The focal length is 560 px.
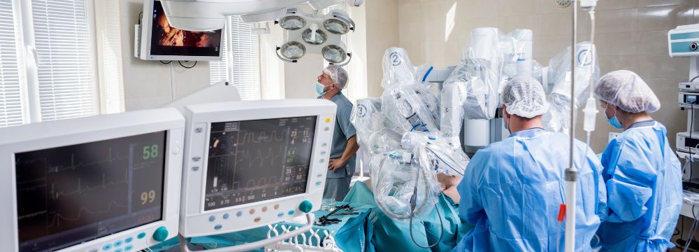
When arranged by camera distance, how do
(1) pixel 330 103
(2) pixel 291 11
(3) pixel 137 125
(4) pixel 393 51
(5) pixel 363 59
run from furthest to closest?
(5) pixel 363 59
(4) pixel 393 51
(2) pixel 291 11
(1) pixel 330 103
(3) pixel 137 125

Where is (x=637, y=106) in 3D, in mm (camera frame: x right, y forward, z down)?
(1317, 2553, -88)

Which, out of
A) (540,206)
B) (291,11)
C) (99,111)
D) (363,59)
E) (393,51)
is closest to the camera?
(540,206)

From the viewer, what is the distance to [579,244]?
224 centimetres

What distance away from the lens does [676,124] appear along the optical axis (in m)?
4.85

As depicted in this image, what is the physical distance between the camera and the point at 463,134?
305 cm

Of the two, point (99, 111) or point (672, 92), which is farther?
point (672, 92)

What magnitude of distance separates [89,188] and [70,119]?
0.17m

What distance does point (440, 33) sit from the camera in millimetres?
6199

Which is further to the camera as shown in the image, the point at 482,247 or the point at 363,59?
the point at 363,59

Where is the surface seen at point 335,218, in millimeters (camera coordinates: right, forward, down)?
(-60, 2457, 404)

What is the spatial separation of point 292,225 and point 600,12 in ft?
13.4

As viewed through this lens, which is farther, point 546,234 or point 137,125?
point 546,234

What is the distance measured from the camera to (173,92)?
3963 millimetres

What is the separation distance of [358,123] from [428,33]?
3.49 metres

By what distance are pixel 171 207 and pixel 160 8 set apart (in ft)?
7.81

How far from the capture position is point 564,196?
2.12m

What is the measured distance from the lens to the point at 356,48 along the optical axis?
5988 mm

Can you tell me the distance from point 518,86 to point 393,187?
29.5 inches

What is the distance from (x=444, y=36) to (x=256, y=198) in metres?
4.85

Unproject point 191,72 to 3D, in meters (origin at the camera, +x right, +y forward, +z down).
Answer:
(-1.16, 4.10, -0.39)

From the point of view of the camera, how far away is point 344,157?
3883mm

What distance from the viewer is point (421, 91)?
2945mm
